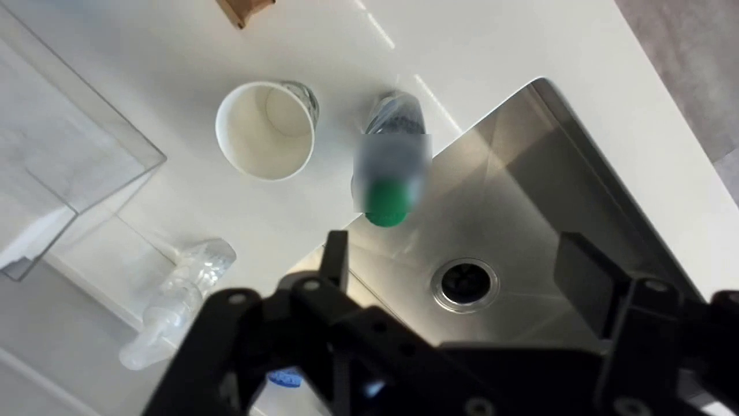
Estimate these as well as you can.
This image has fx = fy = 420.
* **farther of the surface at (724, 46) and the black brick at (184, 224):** not in view
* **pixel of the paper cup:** (265, 130)
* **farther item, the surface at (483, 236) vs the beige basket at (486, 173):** no beige basket in view
